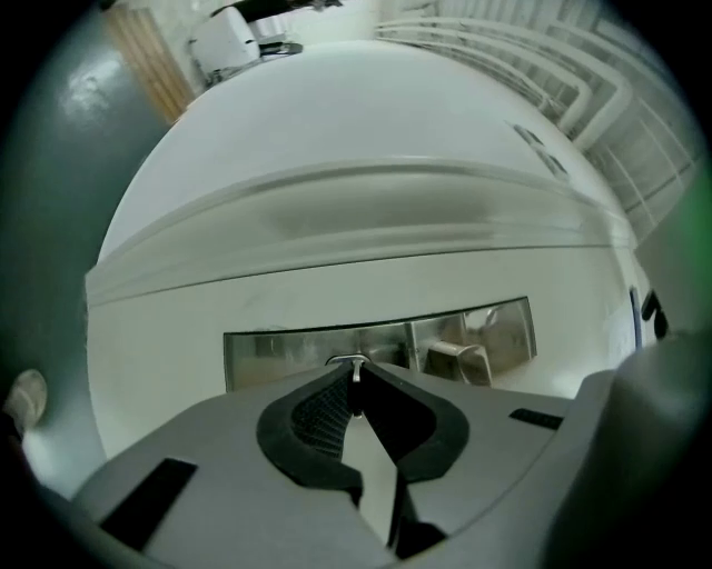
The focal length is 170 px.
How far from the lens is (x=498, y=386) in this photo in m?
0.121

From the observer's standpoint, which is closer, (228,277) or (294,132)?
(228,277)

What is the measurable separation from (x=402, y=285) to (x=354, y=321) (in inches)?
2.09

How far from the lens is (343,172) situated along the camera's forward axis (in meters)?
0.158

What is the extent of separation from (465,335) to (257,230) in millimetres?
225

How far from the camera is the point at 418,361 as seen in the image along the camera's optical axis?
0.126m

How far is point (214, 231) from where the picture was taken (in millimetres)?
156

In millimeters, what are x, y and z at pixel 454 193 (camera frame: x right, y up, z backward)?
(108, 97, -156)

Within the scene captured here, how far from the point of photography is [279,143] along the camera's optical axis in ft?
0.633

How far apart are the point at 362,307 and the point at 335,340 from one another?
36mm

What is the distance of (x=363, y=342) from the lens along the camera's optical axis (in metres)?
0.132

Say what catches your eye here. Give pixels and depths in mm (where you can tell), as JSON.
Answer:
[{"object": "key", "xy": [354, 368]}, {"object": "steel lock plate", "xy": [278, 357], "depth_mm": 131}]

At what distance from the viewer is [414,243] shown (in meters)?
0.157

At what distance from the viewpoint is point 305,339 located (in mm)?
134

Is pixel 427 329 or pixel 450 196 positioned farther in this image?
pixel 450 196

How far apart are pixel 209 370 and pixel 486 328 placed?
0.278m

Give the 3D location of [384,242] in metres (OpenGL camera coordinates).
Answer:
(0.027, 0.038, -0.157)

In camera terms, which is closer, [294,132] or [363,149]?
[363,149]
